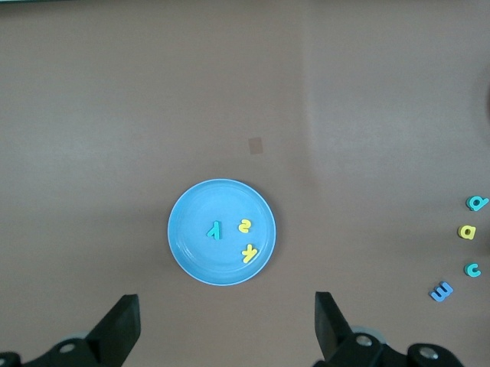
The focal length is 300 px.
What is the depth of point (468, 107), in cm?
52.6
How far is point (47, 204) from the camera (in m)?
0.575
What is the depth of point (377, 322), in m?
0.560
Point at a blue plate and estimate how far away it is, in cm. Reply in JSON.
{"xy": [222, 250], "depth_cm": 56.1}
